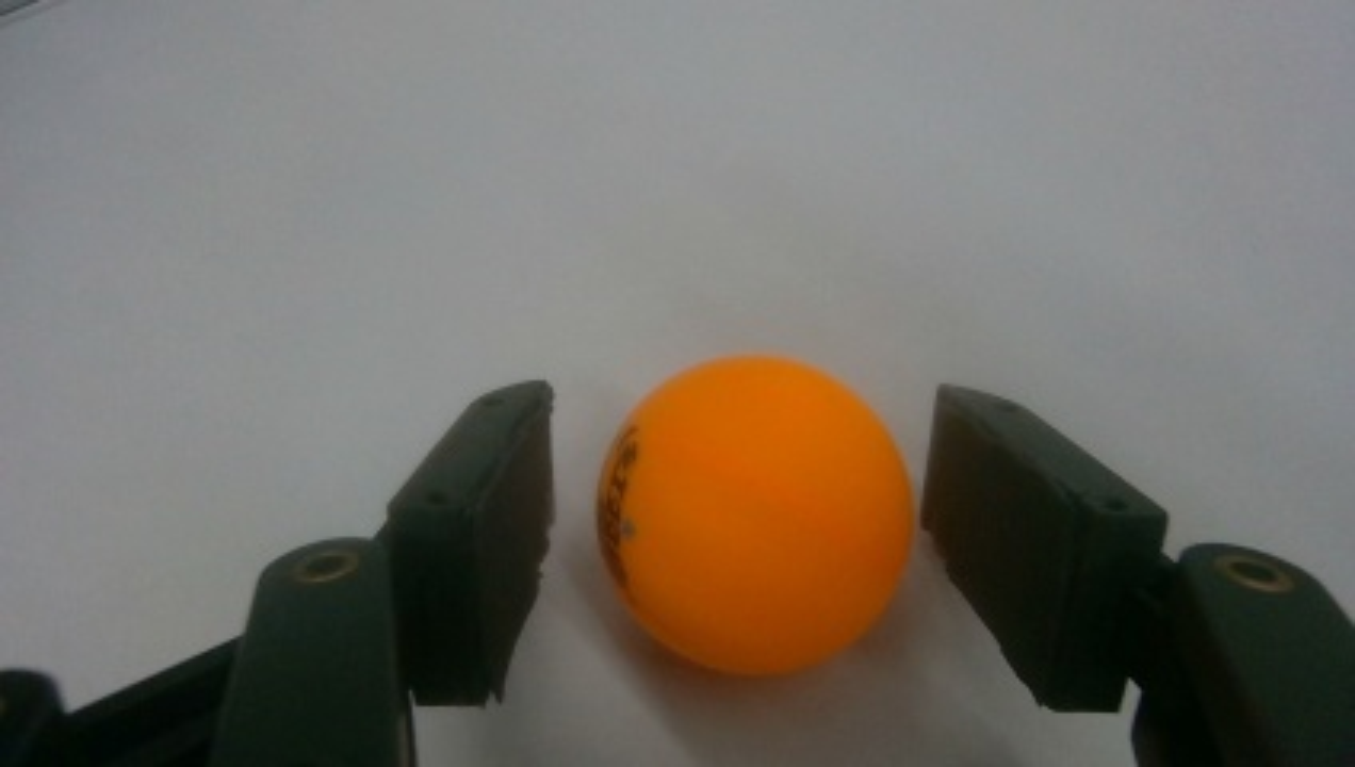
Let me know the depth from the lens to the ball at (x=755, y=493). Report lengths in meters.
Somewhere near 0.076 m.
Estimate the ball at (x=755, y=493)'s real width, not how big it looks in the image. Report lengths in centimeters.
Just about 3.7 cm.
